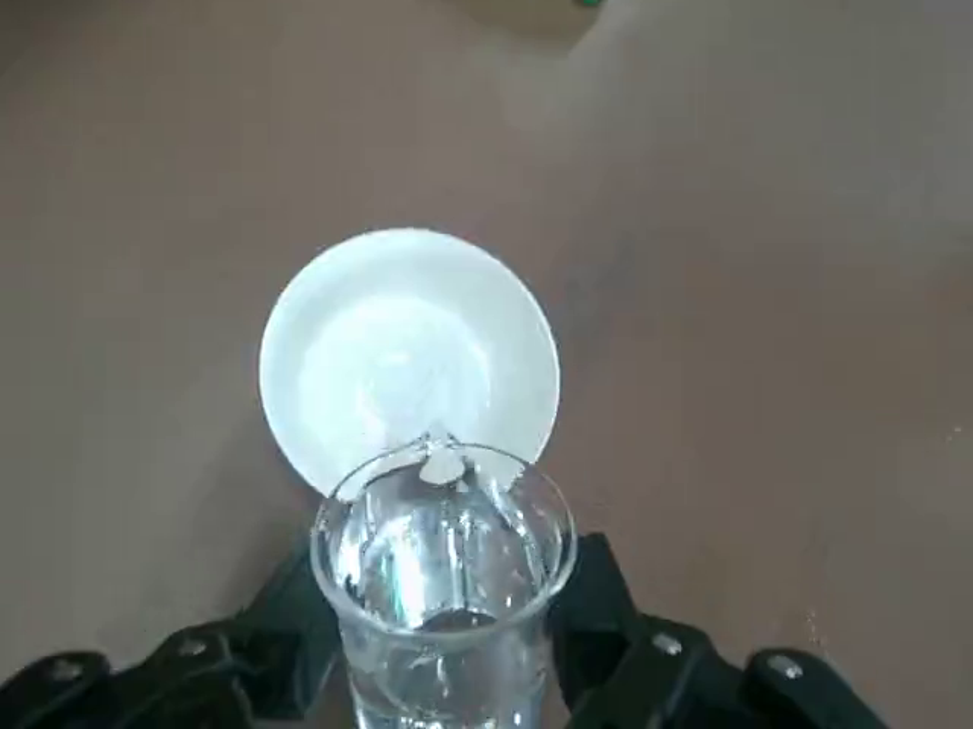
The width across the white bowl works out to 4.6in.
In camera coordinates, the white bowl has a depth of 10.5in.
